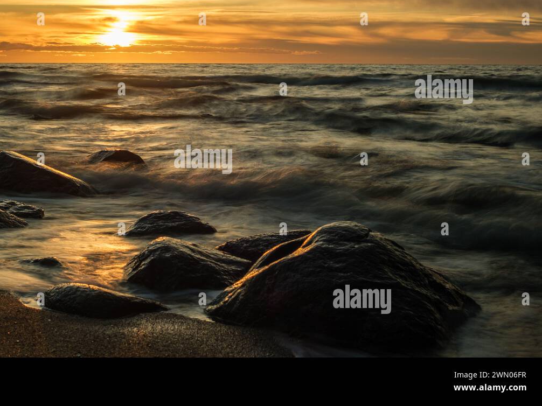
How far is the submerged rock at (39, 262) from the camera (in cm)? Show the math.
Edges: (20, 262), (60, 262)
Real size ≈ 37.5 cm
Size in the image = 60 − 20 = 40 px
Focal length ≈ 590 px
Depth = focal length × real size / size in the image = 590 × 37.5 / 40 = 553.1 cm
